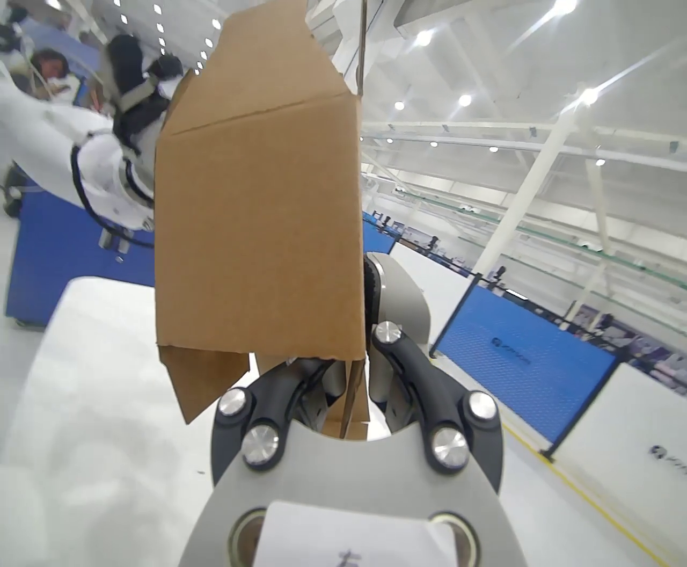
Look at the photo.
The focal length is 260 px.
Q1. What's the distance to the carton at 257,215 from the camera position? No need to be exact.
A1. That's 8 centimeters.

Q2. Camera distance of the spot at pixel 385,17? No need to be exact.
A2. 381 centimeters or so.

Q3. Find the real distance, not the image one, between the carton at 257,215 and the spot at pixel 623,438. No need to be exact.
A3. Straight line: 323 centimeters.

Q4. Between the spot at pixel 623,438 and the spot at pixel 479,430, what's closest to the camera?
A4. The spot at pixel 479,430 is nearer the lens.

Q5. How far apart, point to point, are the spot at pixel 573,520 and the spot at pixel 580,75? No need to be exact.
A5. roughly 476 centimeters

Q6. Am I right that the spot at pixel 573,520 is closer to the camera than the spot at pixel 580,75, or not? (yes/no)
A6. yes

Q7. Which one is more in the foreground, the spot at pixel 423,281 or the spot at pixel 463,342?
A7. The closer one is the spot at pixel 463,342.

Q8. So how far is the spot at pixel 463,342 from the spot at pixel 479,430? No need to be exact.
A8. They're about 343 centimeters apart.

